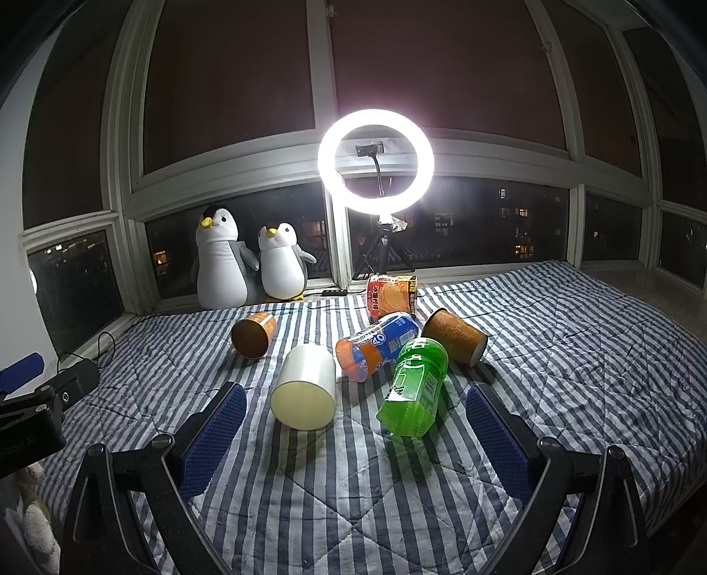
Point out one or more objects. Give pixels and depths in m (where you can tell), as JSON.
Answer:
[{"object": "orange carton", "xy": [393, 297], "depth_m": 0.533}, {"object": "orange-and-blue bottle", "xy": [375, 344], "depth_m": 0.374}, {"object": "cream cup", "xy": [304, 389], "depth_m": 0.283}, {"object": "ring light", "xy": [375, 161]}, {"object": "green bottle", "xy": [415, 389], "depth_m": 0.270}]

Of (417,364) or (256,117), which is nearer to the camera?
(417,364)

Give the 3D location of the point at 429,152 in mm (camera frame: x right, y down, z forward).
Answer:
(166, -339, 519)

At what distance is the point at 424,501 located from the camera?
199 mm

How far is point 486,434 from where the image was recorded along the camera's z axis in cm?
9.0

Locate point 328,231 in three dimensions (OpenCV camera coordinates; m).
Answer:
(-0.076, -0.218, 0.771)

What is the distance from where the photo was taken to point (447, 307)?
0.585 m

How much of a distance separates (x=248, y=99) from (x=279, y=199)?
0.341m

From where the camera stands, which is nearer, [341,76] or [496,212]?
[341,76]

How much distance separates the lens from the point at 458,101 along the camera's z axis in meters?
0.623

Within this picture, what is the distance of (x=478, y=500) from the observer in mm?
187

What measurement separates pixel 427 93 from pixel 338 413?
86.1 cm

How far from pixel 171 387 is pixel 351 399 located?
12.49 inches

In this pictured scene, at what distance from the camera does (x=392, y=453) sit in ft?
0.852

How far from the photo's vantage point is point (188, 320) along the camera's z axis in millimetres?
639

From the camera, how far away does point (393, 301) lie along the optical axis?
1.754 feet

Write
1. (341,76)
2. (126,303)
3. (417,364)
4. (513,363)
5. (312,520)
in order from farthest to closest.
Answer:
(126,303) → (341,76) → (513,363) → (417,364) → (312,520)

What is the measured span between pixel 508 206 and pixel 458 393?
74.5cm
